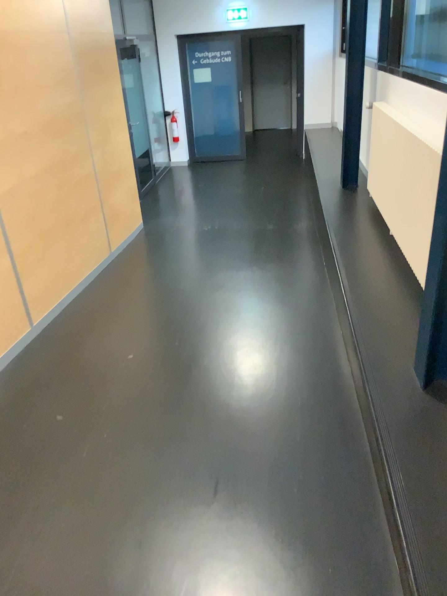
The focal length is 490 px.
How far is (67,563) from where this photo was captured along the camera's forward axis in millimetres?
1682

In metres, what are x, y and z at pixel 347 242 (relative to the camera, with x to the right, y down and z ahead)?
(0.94, -0.37, 3.74)

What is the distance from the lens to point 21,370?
9.64 feet

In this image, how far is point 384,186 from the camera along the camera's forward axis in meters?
3.70

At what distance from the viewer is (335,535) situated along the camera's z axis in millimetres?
1721

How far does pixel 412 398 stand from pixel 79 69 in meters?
3.68

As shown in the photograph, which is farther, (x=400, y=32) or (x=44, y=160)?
(x=400, y=32)

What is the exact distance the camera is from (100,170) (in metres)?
4.47

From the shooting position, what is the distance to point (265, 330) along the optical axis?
3.19 metres

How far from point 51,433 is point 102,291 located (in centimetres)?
182

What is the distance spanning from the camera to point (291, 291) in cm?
376

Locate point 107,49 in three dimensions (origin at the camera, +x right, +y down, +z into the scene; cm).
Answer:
(-102, -215, 439)

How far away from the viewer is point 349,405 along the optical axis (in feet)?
7.88

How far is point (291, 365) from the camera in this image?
110 inches

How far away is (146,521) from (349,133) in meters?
3.96

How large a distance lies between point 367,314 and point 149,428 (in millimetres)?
1325

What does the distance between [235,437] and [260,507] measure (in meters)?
0.42

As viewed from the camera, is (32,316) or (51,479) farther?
(32,316)

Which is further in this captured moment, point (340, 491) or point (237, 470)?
point (237, 470)

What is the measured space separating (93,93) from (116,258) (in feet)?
4.89

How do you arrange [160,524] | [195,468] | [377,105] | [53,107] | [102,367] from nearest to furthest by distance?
[160,524]
[195,468]
[102,367]
[53,107]
[377,105]

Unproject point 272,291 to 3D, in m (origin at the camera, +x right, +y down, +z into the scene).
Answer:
(0.38, 0.00, 3.78)

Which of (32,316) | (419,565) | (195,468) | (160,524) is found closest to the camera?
(419,565)
